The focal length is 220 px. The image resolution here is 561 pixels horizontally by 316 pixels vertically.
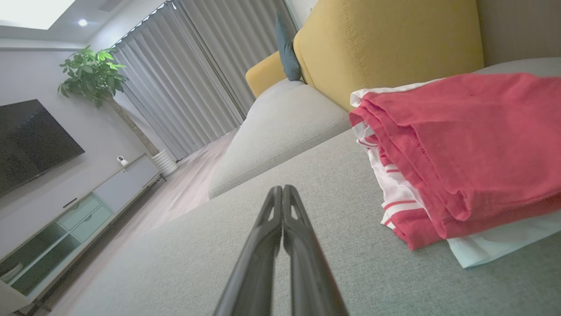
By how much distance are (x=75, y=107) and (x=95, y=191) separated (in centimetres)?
139.2

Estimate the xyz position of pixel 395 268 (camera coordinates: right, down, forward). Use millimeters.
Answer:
(95, 78, 179)

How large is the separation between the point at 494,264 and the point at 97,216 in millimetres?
2773

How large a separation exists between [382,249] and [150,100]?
446.0cm

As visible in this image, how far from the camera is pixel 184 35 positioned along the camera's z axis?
3.28 metres

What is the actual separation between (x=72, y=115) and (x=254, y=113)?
272.9 centimetres

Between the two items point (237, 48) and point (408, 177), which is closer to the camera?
point (408, 177)

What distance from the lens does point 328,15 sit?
530 mm

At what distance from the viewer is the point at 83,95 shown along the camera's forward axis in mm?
2839

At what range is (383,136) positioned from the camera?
18.0 centimetres

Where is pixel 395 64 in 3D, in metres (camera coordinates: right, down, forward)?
(0.269, -0.261, 0.501)

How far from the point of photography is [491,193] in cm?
13.2

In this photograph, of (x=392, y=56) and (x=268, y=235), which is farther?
(x=392, y=56)

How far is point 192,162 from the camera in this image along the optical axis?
3333 mm

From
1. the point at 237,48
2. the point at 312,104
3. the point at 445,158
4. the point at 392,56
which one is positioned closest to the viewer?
the point at 445,158

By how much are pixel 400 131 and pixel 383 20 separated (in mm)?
436

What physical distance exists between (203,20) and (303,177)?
3871mm

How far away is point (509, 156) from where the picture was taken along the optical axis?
0.14 m

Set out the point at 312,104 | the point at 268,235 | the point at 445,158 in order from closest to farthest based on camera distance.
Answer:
the point at 268,235
the point at 445,158
the point at 312,104

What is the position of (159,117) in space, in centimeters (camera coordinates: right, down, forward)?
(-217.7, -103.3, 385.1)

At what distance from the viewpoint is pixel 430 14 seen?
1.479 feet

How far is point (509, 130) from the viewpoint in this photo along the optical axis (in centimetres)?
15.9

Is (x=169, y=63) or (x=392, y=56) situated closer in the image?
(x=392, y=56)
